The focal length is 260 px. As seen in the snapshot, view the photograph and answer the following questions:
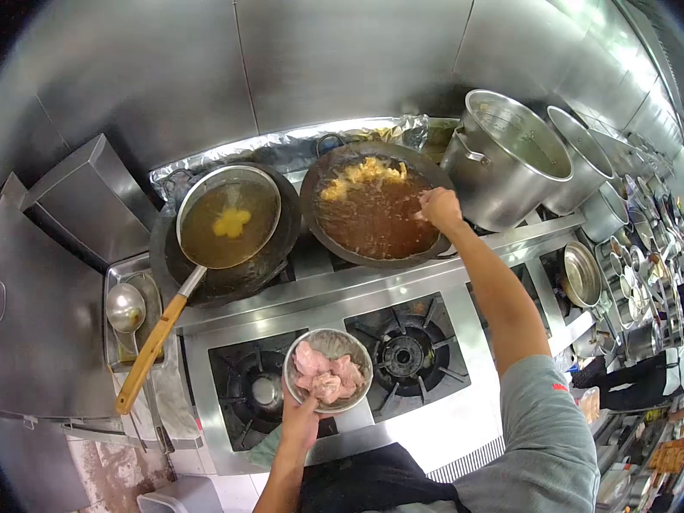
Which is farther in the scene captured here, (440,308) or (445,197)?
(440,308)

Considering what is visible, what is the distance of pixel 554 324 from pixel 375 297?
2.319ft

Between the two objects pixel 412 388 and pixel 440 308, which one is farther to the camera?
pixel 440 308

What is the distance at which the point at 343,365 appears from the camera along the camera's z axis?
1.548 ft

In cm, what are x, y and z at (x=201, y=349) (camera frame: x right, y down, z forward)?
(-40.9, 26.2, 64.5)

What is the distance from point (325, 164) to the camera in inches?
27.96

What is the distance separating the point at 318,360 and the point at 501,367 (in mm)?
331

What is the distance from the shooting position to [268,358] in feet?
2.211

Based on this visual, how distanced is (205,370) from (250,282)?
0.332 m

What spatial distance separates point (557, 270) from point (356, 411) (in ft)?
3.029

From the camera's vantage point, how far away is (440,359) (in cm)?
67.8

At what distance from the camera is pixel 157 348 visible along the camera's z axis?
39.2cm

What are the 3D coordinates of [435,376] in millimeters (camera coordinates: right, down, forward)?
(264, 335, 651)

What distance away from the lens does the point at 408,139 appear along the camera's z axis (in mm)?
792

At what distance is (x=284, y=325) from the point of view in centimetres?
74.7

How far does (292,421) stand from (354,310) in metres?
0.497

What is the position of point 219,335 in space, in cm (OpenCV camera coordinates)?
(-34.9, 22.0, 66.6)

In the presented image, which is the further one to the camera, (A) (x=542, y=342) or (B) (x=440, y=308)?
(B) (x=440, y=308)

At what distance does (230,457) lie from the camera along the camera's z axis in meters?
0.521

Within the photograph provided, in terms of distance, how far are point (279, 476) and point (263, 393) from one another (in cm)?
36.0

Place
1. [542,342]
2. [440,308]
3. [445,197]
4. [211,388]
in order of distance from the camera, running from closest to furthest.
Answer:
[542,342], [445,197], [211,388], [440,308]

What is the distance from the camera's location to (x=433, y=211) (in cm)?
51.3

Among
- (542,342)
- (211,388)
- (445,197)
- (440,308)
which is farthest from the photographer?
(440,308)
